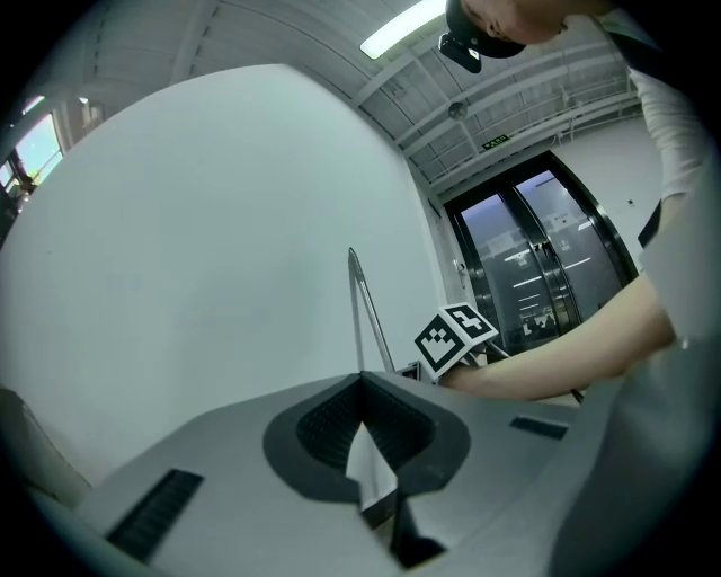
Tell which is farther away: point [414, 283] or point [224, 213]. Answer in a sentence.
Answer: It's point [414, 283].
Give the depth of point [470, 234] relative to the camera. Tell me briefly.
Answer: About 204.7cm.
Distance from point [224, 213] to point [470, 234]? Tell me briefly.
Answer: Roughly 257.9cm.
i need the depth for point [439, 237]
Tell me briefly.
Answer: Roughly 149.0cm.
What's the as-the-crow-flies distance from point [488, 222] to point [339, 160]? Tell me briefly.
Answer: About 223.5cm.
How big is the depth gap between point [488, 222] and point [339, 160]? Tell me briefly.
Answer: Around 127.4cm deeper.
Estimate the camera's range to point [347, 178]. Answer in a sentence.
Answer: The camera is 60.7cm from point [347, 178].
